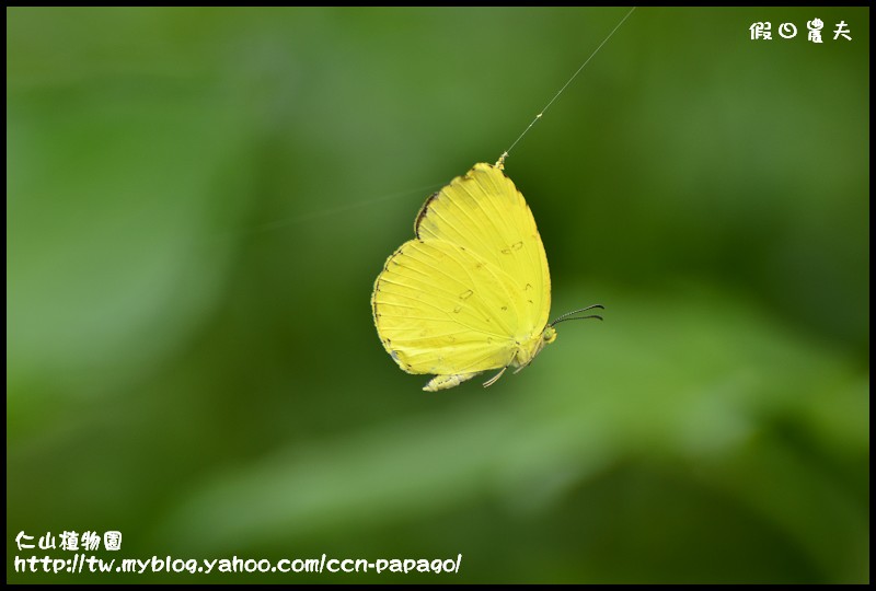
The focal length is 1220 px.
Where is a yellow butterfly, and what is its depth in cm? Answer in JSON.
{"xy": [468, 284], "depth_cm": 14.0}
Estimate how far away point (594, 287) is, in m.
0.166
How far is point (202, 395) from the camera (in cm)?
17.2
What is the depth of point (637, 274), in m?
0.168
